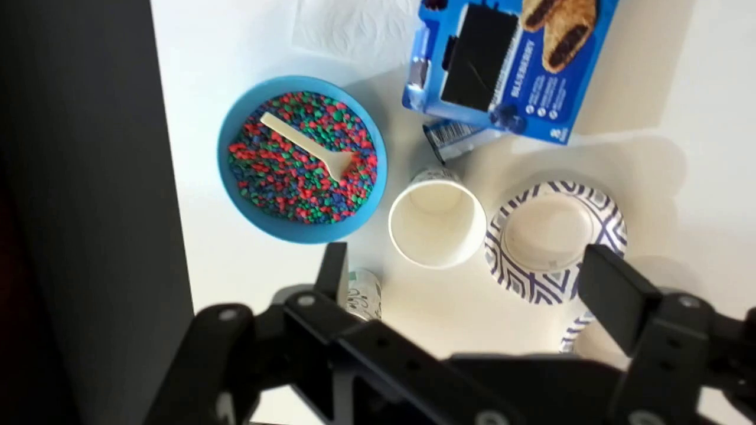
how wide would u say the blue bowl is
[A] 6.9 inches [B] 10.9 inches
A
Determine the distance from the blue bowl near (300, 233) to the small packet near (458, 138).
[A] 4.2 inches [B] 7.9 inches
B
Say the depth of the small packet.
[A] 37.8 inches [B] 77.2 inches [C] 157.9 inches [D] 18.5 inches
D
